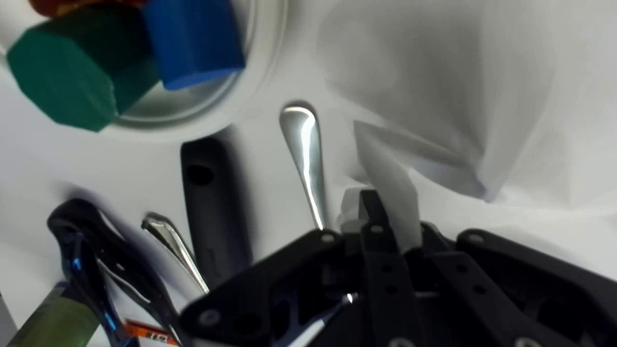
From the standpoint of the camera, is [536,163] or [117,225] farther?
[117,225]

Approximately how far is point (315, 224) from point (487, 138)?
103 mm

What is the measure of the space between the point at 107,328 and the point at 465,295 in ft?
1.100

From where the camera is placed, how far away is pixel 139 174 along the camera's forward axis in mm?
210

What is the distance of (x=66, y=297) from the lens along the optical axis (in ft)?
1.004

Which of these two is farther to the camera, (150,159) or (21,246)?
(21,246)

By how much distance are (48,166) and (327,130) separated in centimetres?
17.7

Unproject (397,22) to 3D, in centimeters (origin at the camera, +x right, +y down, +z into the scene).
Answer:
(3.4, -5.9, 13.9)

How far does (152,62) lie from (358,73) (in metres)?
0.084

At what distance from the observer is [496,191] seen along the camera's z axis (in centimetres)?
17.6

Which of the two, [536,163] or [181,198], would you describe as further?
[181,198]

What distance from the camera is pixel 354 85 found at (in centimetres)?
15.6

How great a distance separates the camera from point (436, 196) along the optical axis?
18.5cm

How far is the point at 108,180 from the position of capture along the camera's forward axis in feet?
0.714

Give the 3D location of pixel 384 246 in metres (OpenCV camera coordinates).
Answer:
(0.024, 0.024, 0.116)

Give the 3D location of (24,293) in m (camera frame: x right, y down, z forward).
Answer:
(-0.280, 0.116, 0.346)

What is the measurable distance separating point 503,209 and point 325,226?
96mm

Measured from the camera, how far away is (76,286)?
10.50 inches

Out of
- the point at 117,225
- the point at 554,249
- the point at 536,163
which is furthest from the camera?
the point at 117,225

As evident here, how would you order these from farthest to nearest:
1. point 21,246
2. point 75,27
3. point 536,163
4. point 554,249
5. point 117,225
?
point 21,246 → point 117,225 → point 554,249 → point 536,163 → point 75,27

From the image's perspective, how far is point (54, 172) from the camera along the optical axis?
0.222 metres

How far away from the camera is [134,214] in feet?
0.765

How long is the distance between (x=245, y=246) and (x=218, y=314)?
0.425ft
